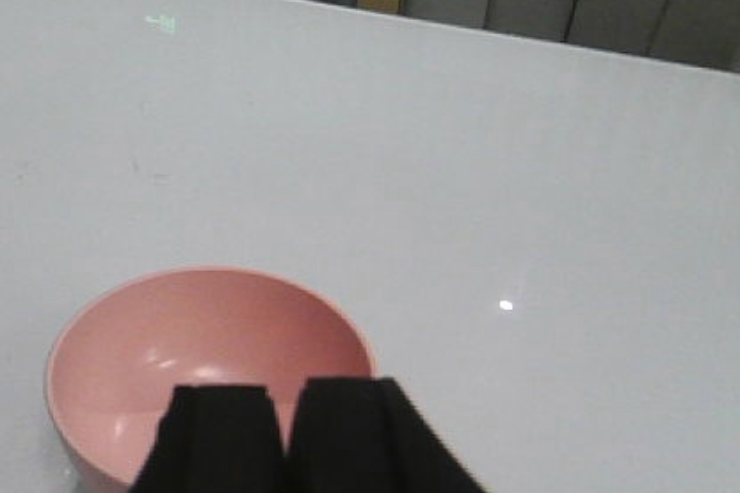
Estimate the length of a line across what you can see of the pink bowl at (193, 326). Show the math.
Actual size ≈ 13.4 cm
Opposite edges: (50, 407), (340, 315)
Apparent size = sqrt((340 - 50)^2 + (407 - 315)^2) = 304 px
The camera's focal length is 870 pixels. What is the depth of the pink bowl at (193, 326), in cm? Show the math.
Depth = focal length * actual size / apparent size = 870 * 13.4 / 304 = 38.3 cm
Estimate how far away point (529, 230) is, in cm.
57.5
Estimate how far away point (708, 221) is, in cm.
60.3
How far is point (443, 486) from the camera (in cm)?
8.9
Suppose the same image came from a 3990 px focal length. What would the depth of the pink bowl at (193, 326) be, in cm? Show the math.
Depth = focal length * actual size / apparent size = 3990 * 13.4 / 304 = 175.9 cm
